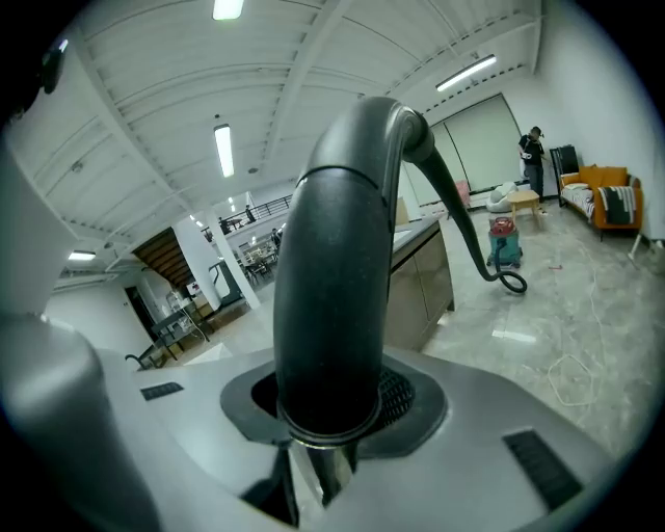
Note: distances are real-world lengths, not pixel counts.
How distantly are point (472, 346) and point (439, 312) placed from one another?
308 millimetres

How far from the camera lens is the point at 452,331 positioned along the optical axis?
35.13 inches

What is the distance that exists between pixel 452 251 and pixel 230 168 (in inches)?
143.62

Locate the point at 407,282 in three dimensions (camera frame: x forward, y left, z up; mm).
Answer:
(699, -350, -75)

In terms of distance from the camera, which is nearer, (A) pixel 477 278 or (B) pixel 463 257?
(A) pixel 477 278

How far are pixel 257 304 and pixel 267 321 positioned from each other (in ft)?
4.050

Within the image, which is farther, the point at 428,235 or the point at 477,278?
the point at 477,278

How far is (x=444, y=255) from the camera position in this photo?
911mm

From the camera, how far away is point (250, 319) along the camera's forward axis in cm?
278.0

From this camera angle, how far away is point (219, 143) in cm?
141.4

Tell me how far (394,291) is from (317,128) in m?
3.374

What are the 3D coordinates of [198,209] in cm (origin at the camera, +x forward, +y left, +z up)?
(276.0, 298.7, 126.2)

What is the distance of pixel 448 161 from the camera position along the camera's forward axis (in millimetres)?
3261

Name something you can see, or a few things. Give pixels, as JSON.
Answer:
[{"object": "black curved hose handle", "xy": [337, 292]}]

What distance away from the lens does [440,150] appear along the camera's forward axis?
325.4 cm

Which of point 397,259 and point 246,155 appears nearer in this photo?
point 397,259

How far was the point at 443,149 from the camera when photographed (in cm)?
317.4

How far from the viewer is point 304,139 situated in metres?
2.713
